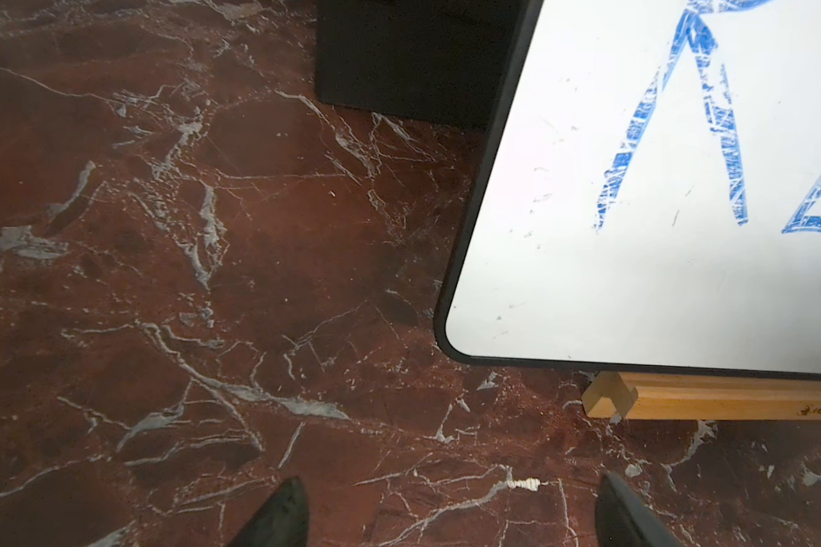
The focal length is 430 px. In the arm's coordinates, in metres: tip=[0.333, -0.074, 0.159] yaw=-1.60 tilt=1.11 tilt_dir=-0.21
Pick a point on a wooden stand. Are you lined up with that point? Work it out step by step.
Wooden stand: pixel (726, 400)
Where the gripper would land if lowered vertically: (344, 534)
Gap right in the picture ≈ 0.199 m
Gap up in the picture ≈ 0.062 m
Picture right, in the arm's axes = (cos(yaw), sin(yaw)) = (cos(-1.60), sin(-1.60)) = (-0.029, -1.000)
Picture up, in the arm's axes = (-sin(yaw), cos(yaw)) = (1.000, -0.029)
Move = gap right × picture right + gap up × picture up = 0.199 × (-0.029, -1.000) + 0.062 × (1.000, -0.029) = (0.056, -0.201) m
Goal = tip + move = (0.333, -0.074) + (0.056, -0.201) = (0.389, -0.275) m
Length of the move = √(0.056² + (-0.201)²) = 0.209 m
Lined up (within 0.02 m)? 0.209 ≥ 0.02, so no
